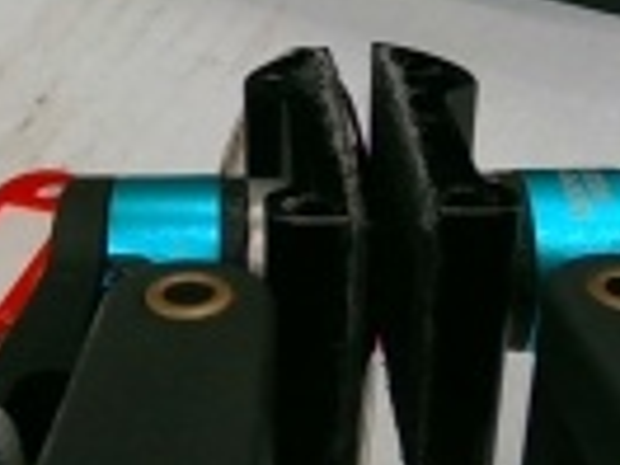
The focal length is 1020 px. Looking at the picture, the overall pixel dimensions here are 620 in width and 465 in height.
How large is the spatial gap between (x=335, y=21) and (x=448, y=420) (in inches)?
5.98

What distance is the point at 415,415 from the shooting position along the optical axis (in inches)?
3.60

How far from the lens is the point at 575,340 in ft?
0.237

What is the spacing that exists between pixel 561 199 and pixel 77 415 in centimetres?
4.8

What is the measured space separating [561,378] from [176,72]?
0.567 ft

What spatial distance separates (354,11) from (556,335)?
164mm

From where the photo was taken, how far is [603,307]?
0.244 feet

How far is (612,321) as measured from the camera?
2.87 inches

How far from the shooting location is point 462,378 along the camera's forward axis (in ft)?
0.292

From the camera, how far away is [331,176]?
0.093 meters

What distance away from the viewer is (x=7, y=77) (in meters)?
0.250

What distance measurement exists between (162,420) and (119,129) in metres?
0.172

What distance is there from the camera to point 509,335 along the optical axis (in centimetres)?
8.9

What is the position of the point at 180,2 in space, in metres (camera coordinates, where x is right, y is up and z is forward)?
(-0.032, 0.057, 0.249)

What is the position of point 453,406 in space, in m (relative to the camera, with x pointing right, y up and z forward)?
(0.012, -0.015, 0.090)

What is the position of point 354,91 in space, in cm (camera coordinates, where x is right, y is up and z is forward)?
(0.9, 3.0, 21.3)

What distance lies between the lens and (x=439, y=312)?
0.087 metres
